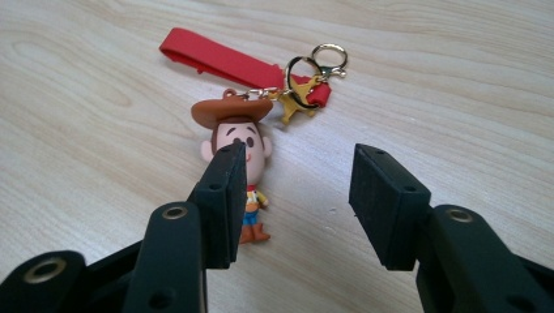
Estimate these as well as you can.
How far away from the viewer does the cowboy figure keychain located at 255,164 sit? 124 millimetres.
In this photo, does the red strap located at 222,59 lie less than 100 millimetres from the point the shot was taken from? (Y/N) N.
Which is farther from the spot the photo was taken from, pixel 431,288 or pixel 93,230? Pixel 93,230.
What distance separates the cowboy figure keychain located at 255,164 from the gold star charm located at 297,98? 49 millimetres.
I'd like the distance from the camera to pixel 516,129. 158 millimetres.
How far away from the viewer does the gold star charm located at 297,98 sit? 153 millimetres.
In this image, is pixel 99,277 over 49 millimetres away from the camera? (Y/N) Y.
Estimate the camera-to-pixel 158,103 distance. 171 millimetres.
